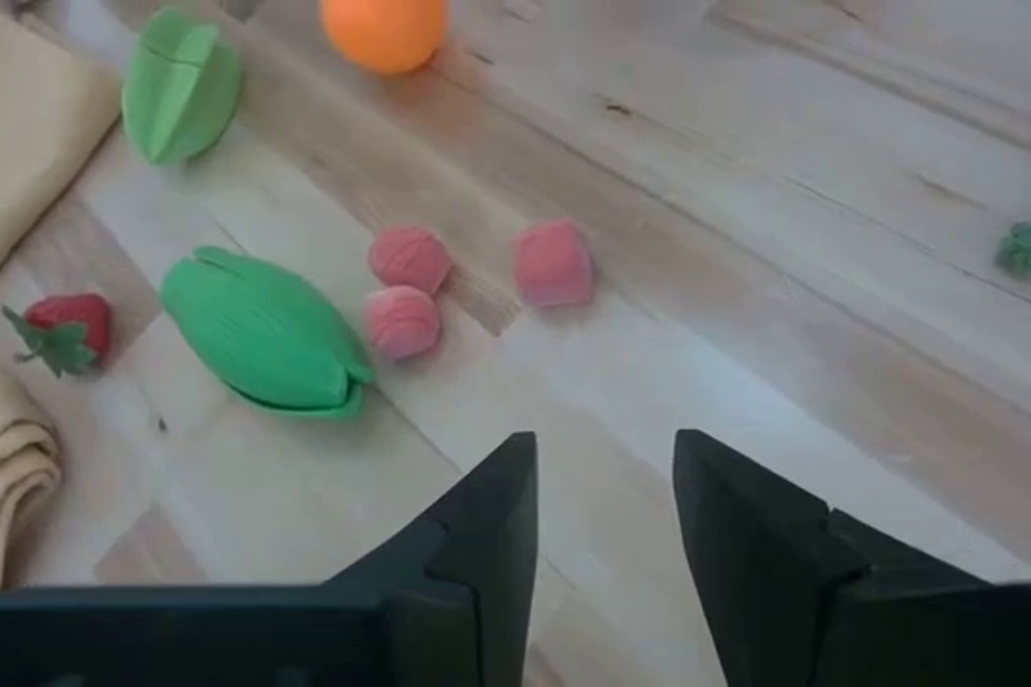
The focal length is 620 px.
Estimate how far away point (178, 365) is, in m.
0.273
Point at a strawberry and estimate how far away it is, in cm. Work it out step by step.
Position in the image: (63, 323)
Edges: (55, 296), (62, 374)
Size in pixels = sqrt((62 - 55)**2 + (374 - 296)**2) = 78 px
Actual size ~ 3.5 cm
Distance = focal length * actual size / size in pixels = 620 * 3.5 / 78 = 27.8 cm
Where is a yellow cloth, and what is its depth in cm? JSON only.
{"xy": [25, 96], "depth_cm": 35.7}
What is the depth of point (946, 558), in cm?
16.6
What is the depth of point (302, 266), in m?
0.271
